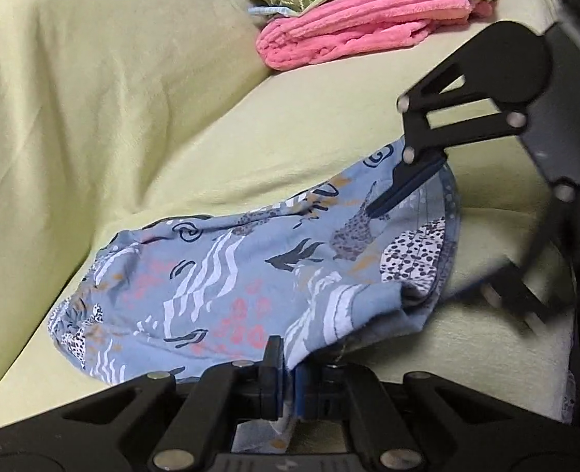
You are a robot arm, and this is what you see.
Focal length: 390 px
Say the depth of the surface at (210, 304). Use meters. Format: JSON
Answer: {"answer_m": 0.277}
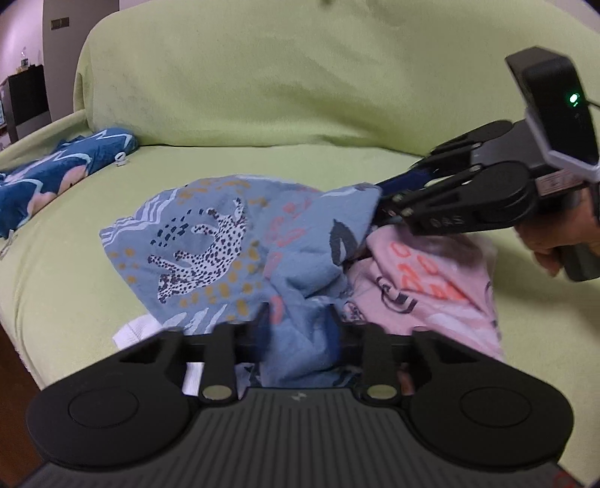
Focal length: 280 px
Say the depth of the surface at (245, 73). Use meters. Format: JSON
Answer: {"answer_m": 0.473}
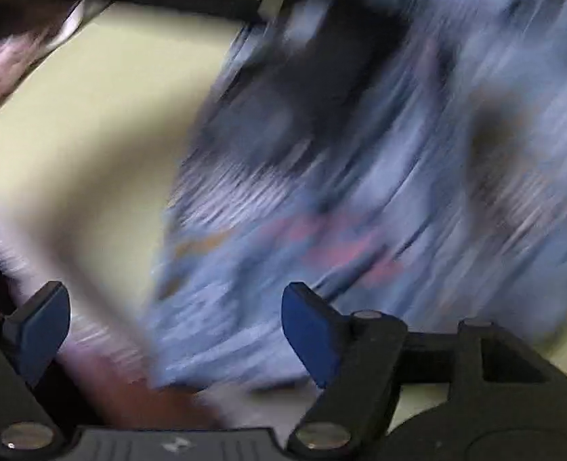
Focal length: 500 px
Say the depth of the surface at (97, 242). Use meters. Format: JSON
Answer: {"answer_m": 0.296}
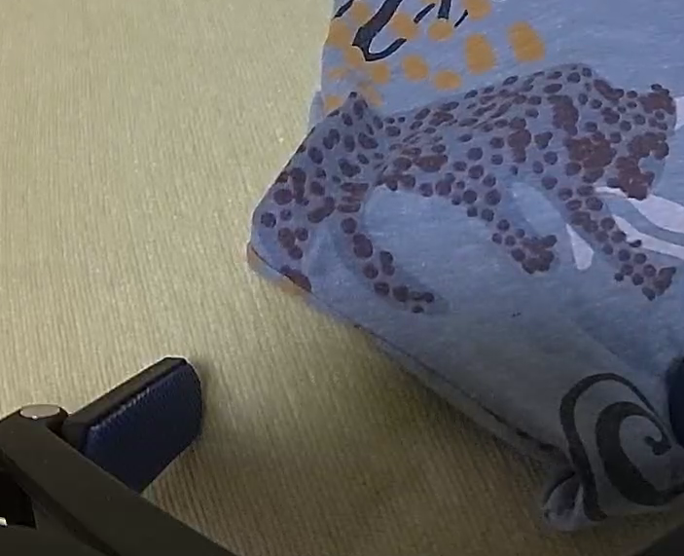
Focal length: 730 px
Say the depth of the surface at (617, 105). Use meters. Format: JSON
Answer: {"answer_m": 0.162}
